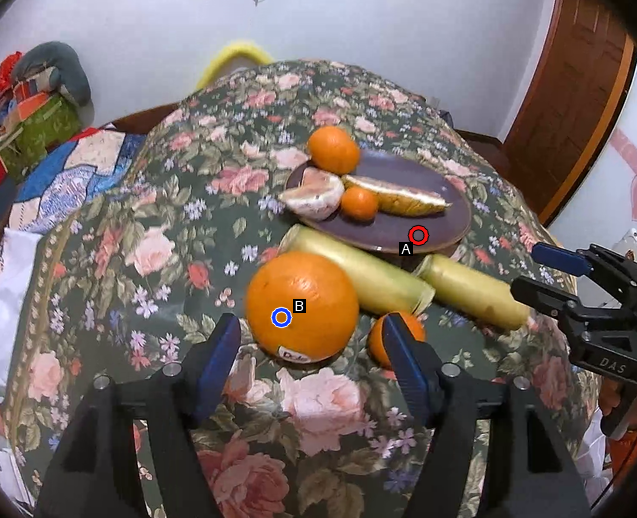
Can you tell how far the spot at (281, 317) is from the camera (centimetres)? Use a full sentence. As far as I can tell, the spot at (281, 317) is 13.1 cm from the camera.
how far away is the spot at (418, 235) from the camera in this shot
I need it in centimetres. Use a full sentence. The spot at (418, 235) sits 22.8 cm from the camera.
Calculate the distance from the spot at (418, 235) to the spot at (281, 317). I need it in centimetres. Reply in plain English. Straight-line distance, the spot at (418, 235) to the spot at (281, 317): 15.6 cm.
